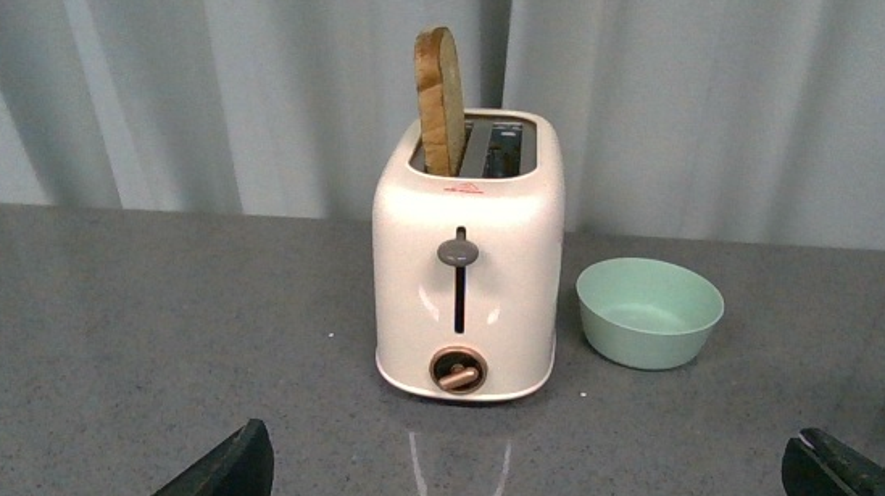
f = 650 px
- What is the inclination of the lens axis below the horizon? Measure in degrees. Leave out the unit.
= 26
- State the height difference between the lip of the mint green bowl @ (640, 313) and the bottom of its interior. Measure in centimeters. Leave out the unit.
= 4.0
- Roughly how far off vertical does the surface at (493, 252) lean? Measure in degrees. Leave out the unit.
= 7
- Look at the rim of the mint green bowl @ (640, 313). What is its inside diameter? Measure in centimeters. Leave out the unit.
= 11.3
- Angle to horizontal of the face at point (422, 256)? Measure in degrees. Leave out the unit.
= 89
